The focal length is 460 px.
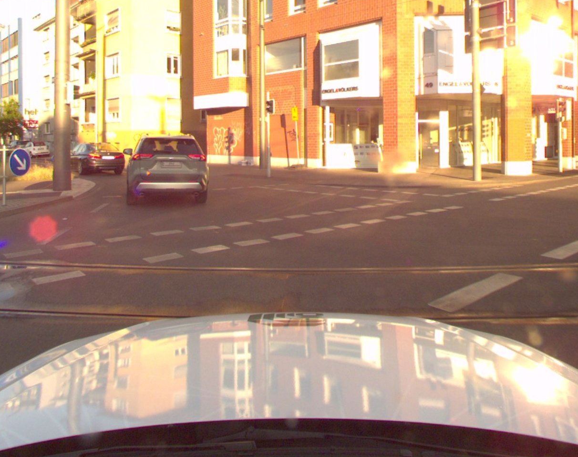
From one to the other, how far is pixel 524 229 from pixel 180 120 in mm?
30709

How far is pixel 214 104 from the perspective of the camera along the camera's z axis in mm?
25789

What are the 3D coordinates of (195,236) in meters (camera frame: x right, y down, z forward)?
(-1.42, 0.11, 7.06)

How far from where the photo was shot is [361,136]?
85.1ft

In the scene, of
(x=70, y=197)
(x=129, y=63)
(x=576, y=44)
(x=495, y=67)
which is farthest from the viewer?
(x=129, y=63)

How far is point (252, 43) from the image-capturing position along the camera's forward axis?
79.5ft

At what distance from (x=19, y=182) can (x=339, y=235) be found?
13.8m

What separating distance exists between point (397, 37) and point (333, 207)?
1125 cm

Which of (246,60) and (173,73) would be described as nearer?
(246,60)

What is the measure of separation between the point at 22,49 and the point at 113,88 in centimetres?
3602

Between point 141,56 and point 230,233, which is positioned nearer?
point 230,233

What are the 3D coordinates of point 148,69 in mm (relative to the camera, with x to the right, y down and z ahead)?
(-10346, -11367, 32245)

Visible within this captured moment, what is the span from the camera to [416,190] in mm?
13918

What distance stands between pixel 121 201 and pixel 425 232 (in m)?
7.15

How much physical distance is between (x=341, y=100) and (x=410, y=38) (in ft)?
14.9

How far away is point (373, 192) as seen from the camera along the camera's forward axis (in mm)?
13353

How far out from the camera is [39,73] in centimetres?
5276

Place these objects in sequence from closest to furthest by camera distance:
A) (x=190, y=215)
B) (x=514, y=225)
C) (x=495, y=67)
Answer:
(x=514, y=225), (x=190, y=215), (x=495, y=67)

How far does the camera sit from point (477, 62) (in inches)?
680

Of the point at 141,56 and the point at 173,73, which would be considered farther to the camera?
the point at 173,73

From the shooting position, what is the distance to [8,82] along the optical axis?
6239cm

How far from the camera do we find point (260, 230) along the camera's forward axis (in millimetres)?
7649

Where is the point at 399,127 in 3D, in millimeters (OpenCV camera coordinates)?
(4553, -4089, 18789)
